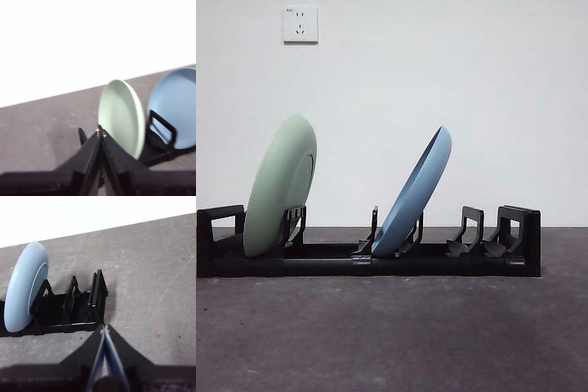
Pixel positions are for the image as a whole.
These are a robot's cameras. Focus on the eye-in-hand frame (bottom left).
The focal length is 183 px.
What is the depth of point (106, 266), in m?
0.569
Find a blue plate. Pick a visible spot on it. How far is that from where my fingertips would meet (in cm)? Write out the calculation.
Where the fingertips would meet: pixel (105, 328), depth ~ 13.4 cm
Blue plate: pixel (25, 291), depth ~ 33.0 cm
Ahead = object depth - fingertip depth = 33.0 - 13.4 = 19.6 cm
Right of the fingertips ~ -14.2 cm
Down from the fingertips ~ -3.0 cm
Distance = sqrt(ahead**2 + right**2 + down**2) = sqrt(19.6**2 + (-14.2)**2 + (-3.0)**2) = 24.4 cm
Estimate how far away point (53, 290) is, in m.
0.540
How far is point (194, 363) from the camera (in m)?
0.305
